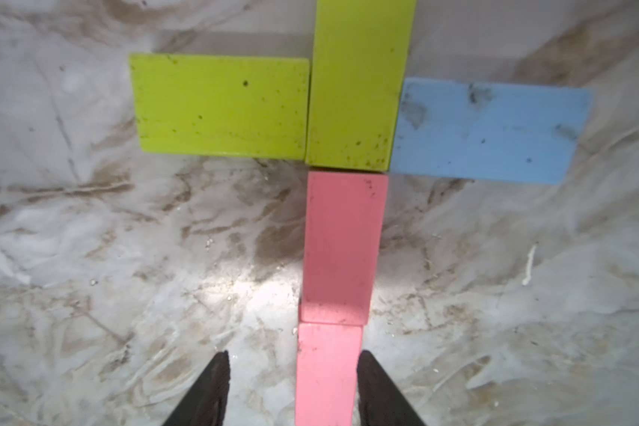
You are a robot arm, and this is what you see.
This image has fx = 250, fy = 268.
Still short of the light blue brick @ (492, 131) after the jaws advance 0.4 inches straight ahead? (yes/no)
yes
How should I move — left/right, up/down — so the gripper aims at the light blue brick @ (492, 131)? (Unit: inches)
3 inches right / 3 inches up
